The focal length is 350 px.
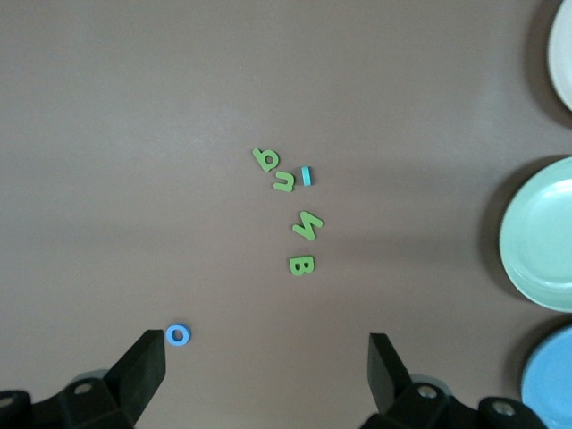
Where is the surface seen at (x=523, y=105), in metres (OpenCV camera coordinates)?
(0.286, -0.138, 0.418)

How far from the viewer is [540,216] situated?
17.17 inches

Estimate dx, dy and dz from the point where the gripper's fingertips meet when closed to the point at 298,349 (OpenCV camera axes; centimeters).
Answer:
(2.5, 12.4, 32.7)

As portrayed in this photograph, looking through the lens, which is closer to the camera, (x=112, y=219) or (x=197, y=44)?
(x=197, y=44)

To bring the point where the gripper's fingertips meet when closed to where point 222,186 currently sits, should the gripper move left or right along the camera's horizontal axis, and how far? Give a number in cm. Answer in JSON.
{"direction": "left", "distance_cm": 7.6}

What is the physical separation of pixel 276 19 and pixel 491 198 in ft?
1.145

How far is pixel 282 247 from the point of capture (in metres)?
0.465

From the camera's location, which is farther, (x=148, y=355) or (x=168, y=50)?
(x=168, y=50)

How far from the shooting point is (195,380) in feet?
1.666

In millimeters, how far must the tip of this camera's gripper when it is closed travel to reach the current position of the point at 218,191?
318

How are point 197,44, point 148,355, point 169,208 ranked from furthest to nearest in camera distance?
point 169,208
point 197,44
point 148,355

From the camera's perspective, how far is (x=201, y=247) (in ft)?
1.544

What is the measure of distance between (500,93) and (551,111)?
0.218 feet

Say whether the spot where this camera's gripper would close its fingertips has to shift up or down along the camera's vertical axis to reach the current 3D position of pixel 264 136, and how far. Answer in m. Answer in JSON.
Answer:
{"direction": "up", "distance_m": 0.166}

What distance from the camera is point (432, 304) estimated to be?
47.0 cm

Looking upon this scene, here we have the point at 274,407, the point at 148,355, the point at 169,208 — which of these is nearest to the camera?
the point at 148,355

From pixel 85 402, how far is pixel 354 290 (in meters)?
0.400

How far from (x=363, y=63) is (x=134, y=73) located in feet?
0.935

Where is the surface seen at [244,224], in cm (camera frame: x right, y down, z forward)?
(-5.9, 0.9, 46.2)

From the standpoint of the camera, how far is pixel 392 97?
1.392 feet

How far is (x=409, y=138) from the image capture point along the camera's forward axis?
1.418 feet

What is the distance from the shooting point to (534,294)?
0.442 metres

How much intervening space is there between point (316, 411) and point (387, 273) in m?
0.233

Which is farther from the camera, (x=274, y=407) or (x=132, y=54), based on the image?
(x=274, y=407)

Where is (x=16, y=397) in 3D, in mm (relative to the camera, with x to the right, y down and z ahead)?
(-84, 55, 106)

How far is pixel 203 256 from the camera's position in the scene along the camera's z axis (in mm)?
473

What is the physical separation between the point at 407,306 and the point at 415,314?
1.6cm
